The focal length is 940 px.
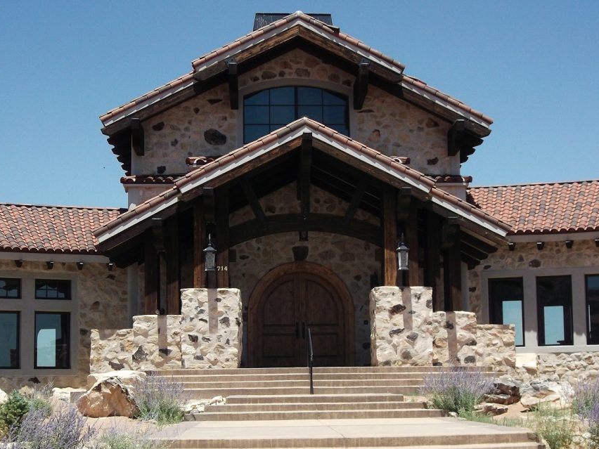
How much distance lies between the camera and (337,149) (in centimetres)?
1802

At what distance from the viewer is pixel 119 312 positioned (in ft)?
70.6

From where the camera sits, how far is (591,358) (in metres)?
21.0

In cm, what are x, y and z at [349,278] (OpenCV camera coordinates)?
(110, 120, 2096)

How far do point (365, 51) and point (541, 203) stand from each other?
5.74m

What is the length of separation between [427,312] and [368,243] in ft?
10.2

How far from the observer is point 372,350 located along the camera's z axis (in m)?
18.8

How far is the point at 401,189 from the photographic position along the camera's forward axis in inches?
716

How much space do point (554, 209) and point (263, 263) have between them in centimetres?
692

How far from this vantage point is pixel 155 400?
14.8 meters

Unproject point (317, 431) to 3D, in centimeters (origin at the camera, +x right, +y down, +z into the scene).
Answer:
(25, 288, 1313)

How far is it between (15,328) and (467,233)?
33.6 feet

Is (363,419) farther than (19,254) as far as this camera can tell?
No

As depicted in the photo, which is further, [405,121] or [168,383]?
[405,121]

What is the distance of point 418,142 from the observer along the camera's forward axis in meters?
21.5

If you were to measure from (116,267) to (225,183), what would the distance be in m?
4.46

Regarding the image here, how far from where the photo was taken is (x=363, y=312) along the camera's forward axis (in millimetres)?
20878

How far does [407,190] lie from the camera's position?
18.1 m

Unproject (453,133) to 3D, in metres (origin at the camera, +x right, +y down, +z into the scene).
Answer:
(3.42, -2.02, 21.02)

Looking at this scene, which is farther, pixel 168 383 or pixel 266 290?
pixel 266 290

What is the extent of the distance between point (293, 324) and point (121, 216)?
192 inches
